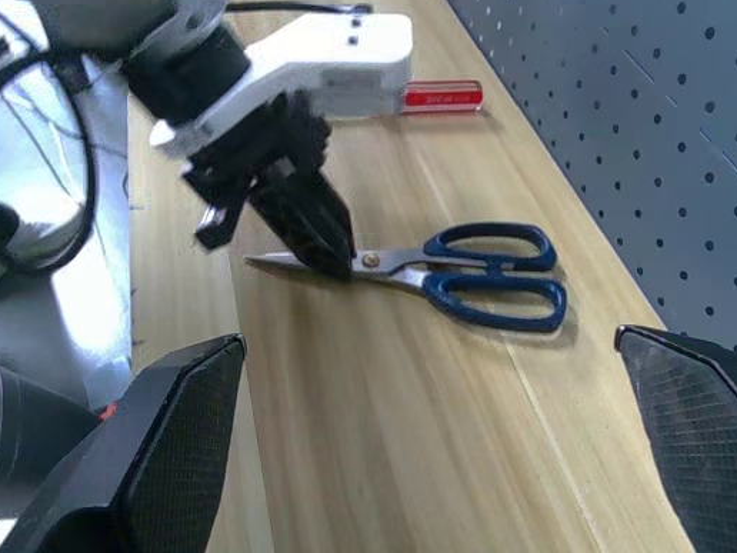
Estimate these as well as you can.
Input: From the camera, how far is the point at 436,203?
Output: Maybe 0.369 metres.
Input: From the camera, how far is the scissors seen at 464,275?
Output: Maybe 0.323 metres.
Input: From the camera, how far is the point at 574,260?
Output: Maybe 0.346 metres.
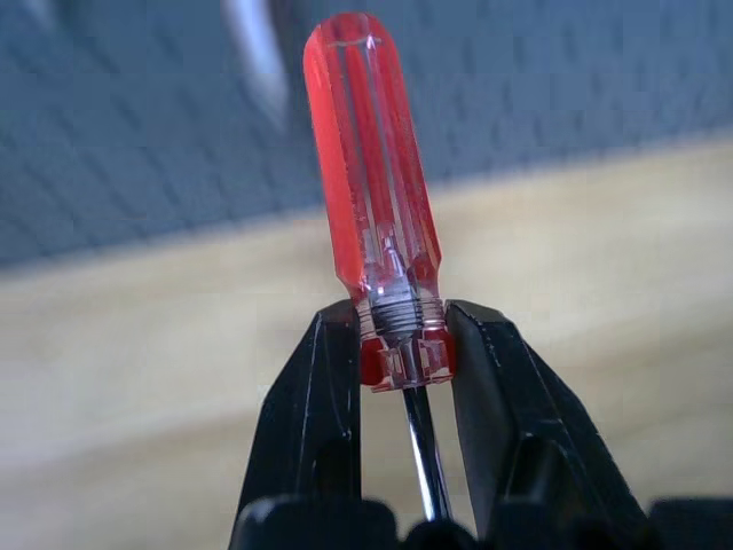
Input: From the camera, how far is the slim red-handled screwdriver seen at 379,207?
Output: Maybe 0.099 metres.
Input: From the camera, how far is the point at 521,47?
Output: Maybe 0.195 metres.
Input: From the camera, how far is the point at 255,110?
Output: Maybe 0.192 metres.
